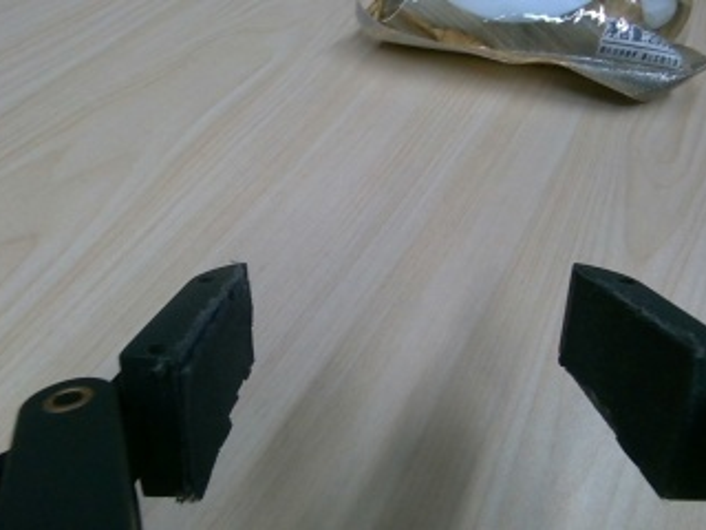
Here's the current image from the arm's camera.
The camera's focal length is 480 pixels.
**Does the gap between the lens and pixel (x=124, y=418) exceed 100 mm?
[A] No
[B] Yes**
[A]

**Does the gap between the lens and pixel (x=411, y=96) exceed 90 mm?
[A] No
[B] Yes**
[B]

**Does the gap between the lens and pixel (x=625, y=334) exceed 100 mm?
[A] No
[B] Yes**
[A]

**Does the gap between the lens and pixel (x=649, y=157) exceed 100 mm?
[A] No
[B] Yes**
[B]

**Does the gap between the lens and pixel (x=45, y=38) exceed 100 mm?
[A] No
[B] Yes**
[B]

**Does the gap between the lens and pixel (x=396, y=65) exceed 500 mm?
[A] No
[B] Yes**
[A]

